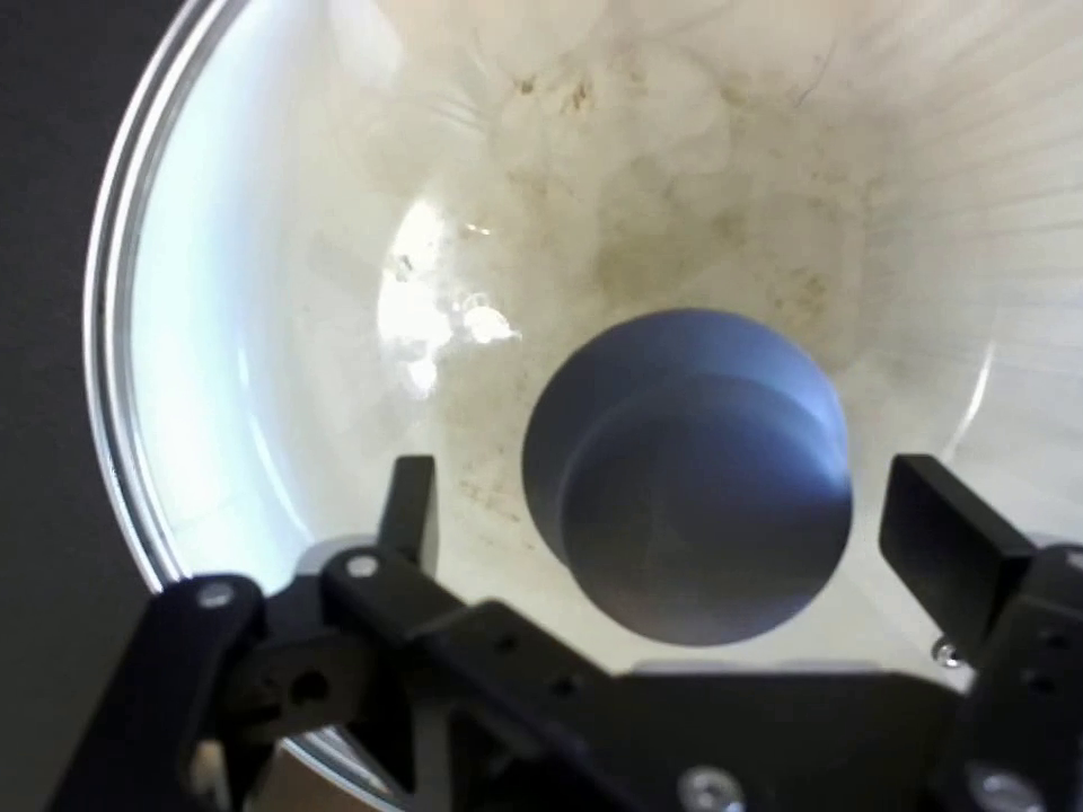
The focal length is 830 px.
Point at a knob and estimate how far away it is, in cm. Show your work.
Pixel: (689, 484)
Opposite edges: (669, 311), (703, 646)
Span in pixels = sqrt((703 - 669)^2 + (646 - 311)^2) = 337 px
Actual span ≈ 6.4 cm
Depth = focal length * actual span / span in pixels = 830 * 6.4 / 337 = 15.8 cm
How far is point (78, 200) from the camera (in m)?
0.261
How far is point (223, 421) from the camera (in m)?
0.242
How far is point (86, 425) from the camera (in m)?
0.287
